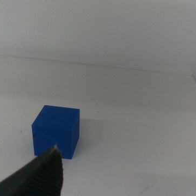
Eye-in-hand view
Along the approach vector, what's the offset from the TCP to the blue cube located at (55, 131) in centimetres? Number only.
17.9

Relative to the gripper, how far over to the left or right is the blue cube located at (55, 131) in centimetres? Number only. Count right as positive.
-9.6

